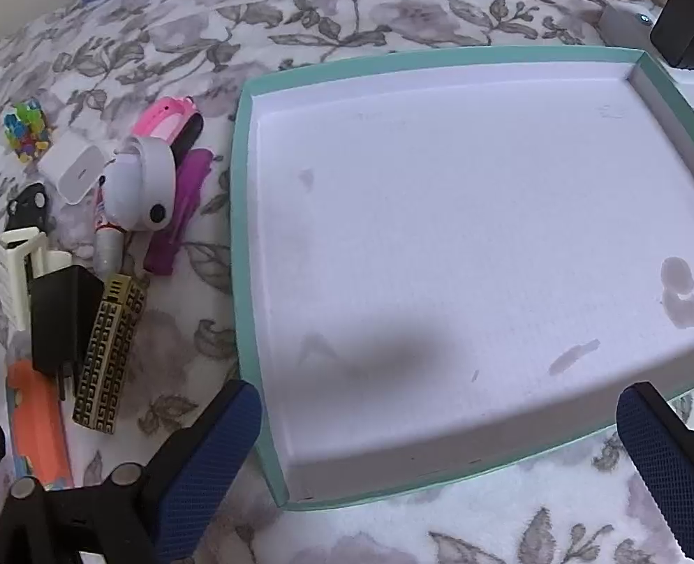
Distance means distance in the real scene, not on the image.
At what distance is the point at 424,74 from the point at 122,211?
0.662ft

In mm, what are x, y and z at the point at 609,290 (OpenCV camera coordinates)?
(134, 6, 191)

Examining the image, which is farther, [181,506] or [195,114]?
[195,114]

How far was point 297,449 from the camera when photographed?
17.9cm

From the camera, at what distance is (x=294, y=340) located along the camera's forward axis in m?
0.200

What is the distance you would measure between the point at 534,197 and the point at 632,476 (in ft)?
0.518

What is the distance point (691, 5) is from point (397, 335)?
1.003ft

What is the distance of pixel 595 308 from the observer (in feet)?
0.617

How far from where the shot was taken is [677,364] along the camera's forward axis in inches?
6.69

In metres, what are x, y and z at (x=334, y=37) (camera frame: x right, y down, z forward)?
(-0.018, -0.188, 0.296)

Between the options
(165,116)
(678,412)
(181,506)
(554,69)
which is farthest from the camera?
(165,116)

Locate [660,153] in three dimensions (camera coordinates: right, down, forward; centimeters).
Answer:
(20.8, -8.7, 22.4)

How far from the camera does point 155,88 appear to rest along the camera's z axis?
0.295 m

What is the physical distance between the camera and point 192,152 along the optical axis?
0.247m

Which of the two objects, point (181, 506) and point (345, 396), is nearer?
point (181, 506)

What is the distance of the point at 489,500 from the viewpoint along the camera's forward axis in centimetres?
16.1

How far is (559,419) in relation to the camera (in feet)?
0.558

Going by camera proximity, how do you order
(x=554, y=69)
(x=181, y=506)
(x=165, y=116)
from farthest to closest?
(x=165, y=116) > (x=554, y=69) > (x=181, y=506)

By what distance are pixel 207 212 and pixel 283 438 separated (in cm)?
13.2

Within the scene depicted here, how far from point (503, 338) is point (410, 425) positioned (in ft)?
0.194

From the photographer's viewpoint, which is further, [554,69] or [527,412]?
[554,69]

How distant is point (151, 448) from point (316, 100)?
224 mm

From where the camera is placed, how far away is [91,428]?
0.577ft
